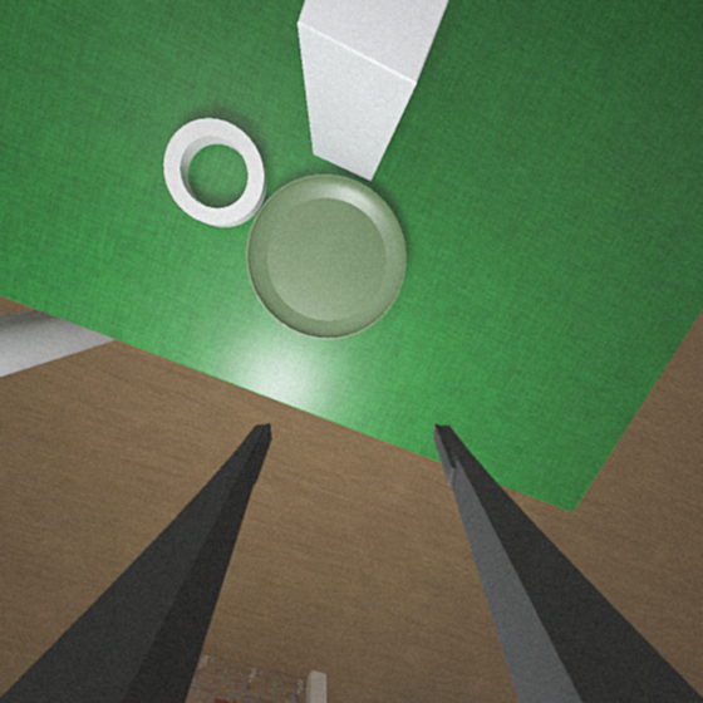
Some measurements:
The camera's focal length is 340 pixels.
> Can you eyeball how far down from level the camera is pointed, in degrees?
76
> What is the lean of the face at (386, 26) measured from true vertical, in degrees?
90
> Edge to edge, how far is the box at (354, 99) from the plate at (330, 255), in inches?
0.5
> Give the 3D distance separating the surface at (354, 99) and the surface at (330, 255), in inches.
7.8
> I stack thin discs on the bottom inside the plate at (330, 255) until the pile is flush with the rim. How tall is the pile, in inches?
0.6
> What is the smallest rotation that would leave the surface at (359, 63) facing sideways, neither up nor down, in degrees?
1
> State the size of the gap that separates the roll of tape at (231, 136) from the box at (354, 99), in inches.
2.4
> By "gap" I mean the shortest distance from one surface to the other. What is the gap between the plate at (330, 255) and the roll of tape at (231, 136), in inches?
0.2
